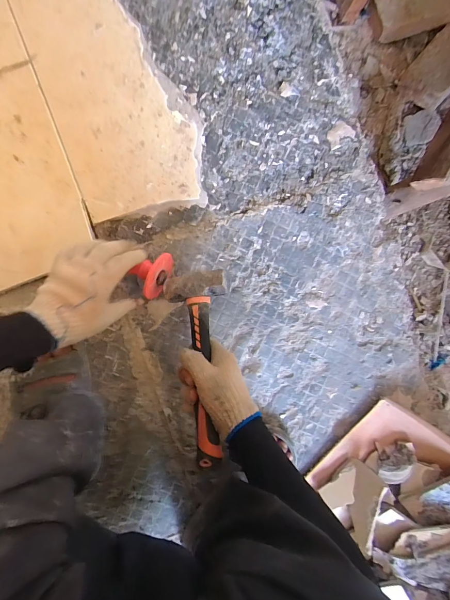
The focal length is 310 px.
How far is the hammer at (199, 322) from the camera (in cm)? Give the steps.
Opposite edges: (200, 270), (200, 468)
Physical size parallel to the image plane ≈ 28.6 cm
Size in pixels = 468 − 270 = 198 px
Distance from the camera = focal length × physical size / size in pixels = 310 × 28.6 / 198 = 44.8 cm
